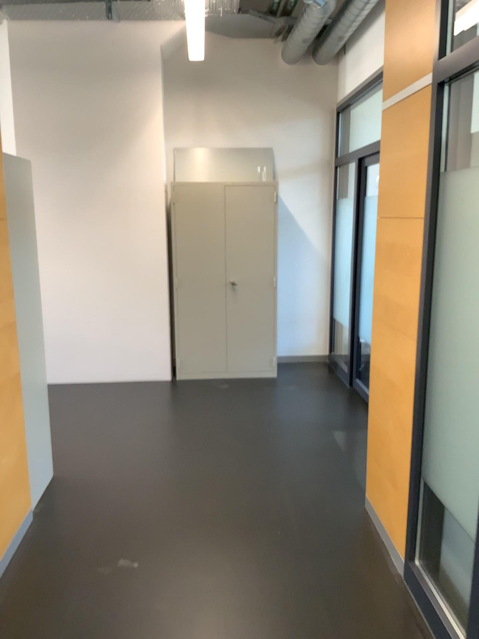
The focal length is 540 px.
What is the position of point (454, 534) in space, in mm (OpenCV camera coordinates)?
(884, 908, 2199)

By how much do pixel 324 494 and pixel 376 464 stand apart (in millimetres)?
592

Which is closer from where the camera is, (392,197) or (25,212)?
(392,197)

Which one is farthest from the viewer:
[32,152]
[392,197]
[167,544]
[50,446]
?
[32,152]

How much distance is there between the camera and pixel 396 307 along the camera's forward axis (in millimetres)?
2408

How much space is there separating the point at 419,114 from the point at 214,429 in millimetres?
2677

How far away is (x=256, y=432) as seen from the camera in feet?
13.1

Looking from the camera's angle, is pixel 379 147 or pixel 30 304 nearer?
pixel 379 147

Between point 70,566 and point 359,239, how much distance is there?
11.4 feet

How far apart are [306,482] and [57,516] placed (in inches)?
56.4

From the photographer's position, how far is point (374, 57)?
13.3 feet

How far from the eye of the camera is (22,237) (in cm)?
270

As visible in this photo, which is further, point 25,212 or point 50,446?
point 50,446

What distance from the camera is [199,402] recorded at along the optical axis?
15.3 feet

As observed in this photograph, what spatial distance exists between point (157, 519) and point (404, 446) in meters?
1.35

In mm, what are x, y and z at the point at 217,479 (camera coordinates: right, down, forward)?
(-131, 1019, 3279)

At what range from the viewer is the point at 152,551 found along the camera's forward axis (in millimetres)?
2564

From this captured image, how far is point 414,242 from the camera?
90.7 inches

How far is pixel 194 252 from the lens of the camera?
16.4 feet

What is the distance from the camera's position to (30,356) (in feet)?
9.15

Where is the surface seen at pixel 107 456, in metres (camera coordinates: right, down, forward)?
(-0.87, 0.96, 3.58)

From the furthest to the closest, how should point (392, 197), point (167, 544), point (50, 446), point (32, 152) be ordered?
point (32, 152)
point (50, 446)
point (167, 544)
point (392, 197)

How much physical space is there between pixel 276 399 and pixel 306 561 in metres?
2.29
